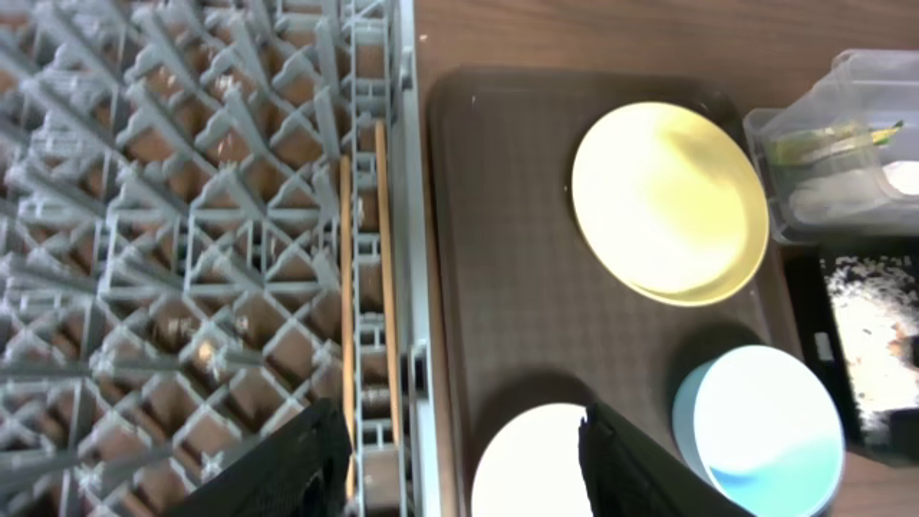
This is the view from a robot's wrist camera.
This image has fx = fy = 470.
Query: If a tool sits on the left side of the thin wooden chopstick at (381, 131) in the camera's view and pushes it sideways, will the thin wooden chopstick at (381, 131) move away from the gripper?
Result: No
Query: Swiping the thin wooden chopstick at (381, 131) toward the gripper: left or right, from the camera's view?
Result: Right
